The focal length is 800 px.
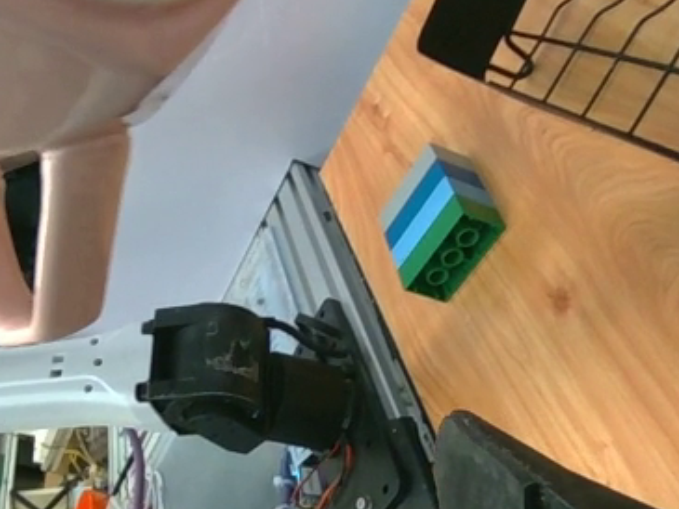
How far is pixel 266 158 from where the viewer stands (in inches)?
31.45

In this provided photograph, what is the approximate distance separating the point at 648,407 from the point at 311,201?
17.15 inches

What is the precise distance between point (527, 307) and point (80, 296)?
33.7cm

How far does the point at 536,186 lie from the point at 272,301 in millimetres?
343

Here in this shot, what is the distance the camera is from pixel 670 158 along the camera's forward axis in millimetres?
392

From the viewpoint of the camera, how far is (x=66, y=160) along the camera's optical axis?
0.407ft

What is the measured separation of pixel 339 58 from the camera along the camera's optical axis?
75.7 cm

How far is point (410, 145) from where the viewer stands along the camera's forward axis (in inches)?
24.17

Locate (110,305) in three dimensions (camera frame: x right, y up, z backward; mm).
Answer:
(-252, -56, -855)

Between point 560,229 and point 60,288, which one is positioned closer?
point 60,288

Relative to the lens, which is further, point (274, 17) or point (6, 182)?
point (274, 17)

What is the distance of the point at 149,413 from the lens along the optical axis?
500 mm

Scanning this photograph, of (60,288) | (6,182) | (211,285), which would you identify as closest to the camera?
(60,288)

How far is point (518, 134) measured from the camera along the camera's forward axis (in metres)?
0.50

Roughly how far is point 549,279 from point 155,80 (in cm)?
35.8

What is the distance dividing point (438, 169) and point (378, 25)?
0.28 m

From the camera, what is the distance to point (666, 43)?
0.42 m

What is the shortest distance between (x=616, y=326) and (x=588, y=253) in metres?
0.05

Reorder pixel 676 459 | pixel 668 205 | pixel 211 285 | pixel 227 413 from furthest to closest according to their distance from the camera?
pixel 211 285
pixel 227 413
pixel 668 205
pixel 676 459

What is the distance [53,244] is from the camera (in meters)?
0.14

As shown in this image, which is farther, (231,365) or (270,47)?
(270,47)

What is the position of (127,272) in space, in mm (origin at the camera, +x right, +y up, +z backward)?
(-228, -19, -836)

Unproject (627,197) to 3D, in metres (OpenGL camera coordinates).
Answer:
(0.138, 0.027, -0.410)
